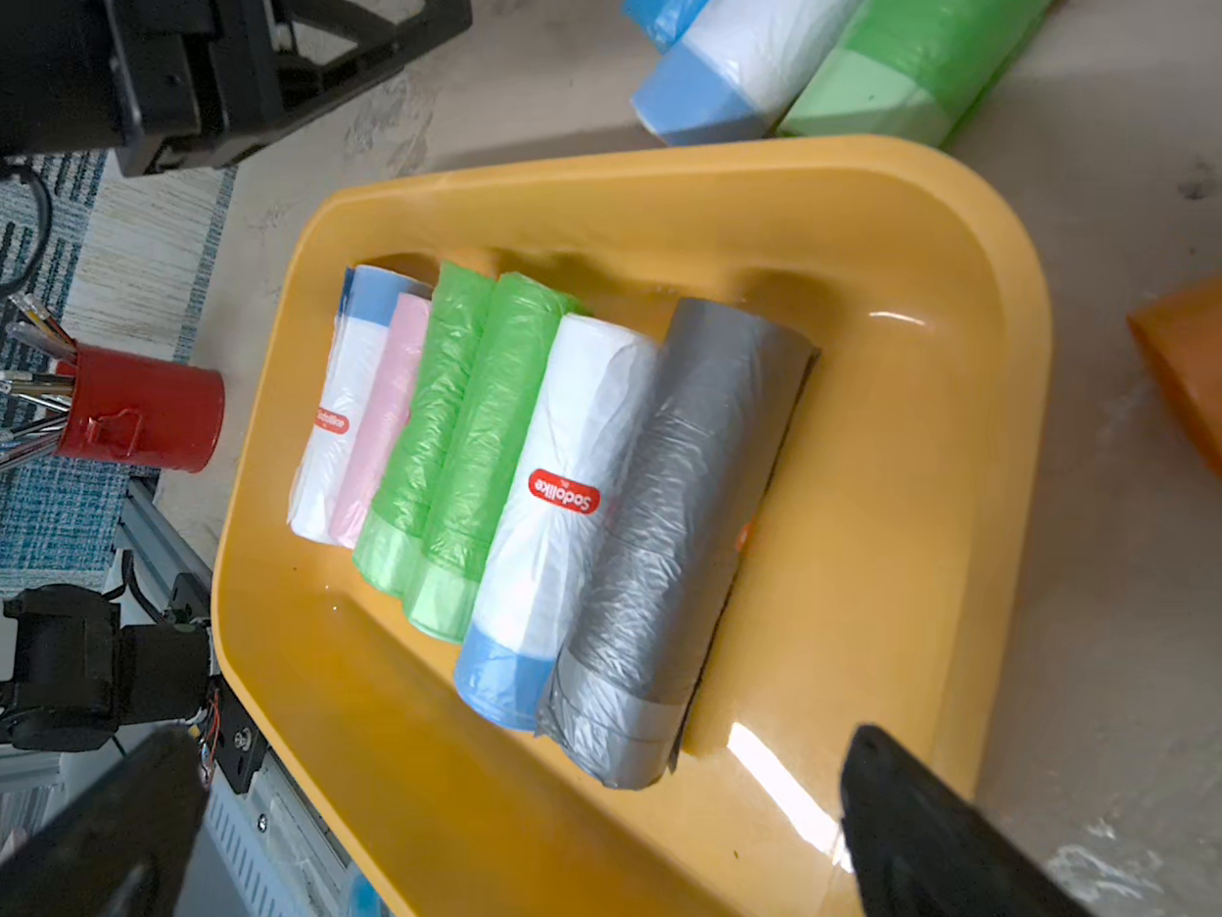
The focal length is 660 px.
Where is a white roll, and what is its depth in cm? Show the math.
Position in the image: (370, 288)
Endpoints: (295, 532), (391, 272)
Apparent span = √((391 - 295)² + (532 - 272)²) = 277 px
True span ≈ 14.5 cm
Depth = focal length × true span / apparent span = 660 × 14.5 / 277 = 34.5 cm
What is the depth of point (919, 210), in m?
0.161
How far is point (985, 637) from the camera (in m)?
0.126
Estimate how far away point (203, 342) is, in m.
0.676
